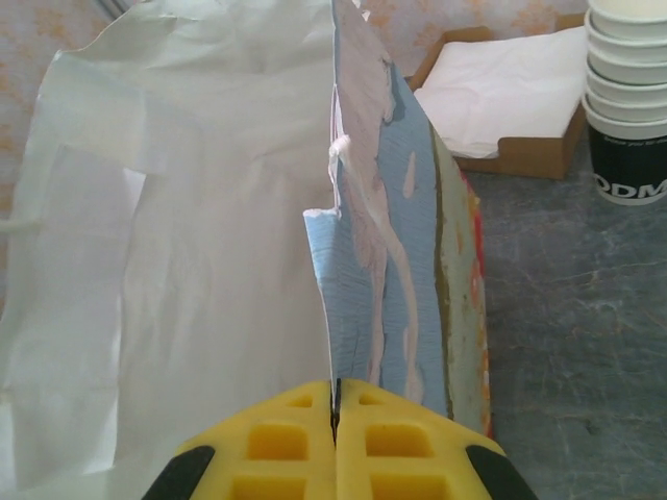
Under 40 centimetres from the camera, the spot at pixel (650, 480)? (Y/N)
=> Y
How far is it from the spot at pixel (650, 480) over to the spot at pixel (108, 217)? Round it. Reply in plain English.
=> A string stretched from the spot at pixel (650, 480) to the spot at pixel (108, 217) would measure 37 centimetres.
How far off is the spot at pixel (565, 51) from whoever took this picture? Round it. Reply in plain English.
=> Looking through the camera, the spot at pixel (565, 51) is about 47 centimetres away.
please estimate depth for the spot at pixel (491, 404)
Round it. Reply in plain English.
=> The camera sees the spot at pixel (491, 404) at a depth of 33 centimetres.
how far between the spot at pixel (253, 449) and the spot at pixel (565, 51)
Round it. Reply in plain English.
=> The spot at pixel (253, 449) and the spot at pixel (565, 51) are 56 centimetres apart.
